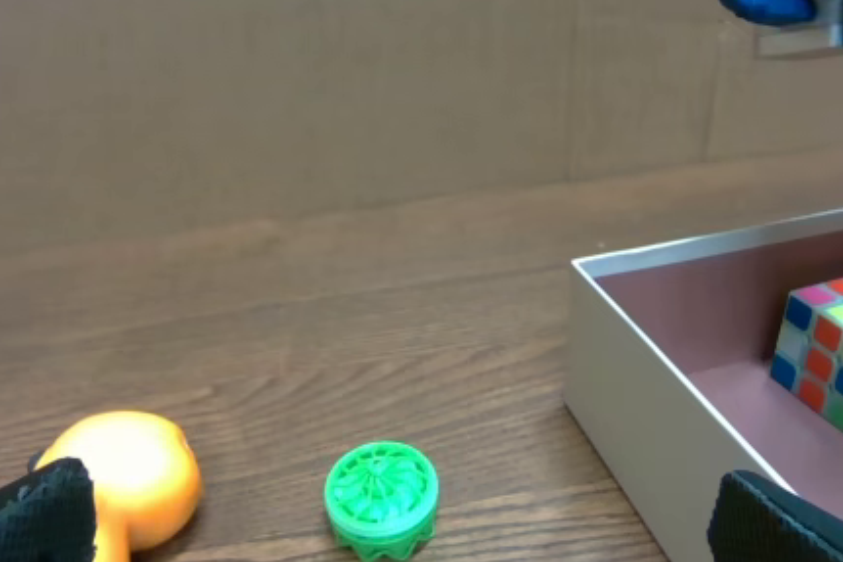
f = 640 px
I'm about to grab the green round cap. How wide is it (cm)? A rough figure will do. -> I'd estimate 5 cm.
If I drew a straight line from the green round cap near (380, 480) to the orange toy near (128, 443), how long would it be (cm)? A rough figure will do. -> They're about 11 cm apart.
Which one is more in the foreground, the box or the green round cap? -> The box is closest.
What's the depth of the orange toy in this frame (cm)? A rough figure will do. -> About 27 cm.
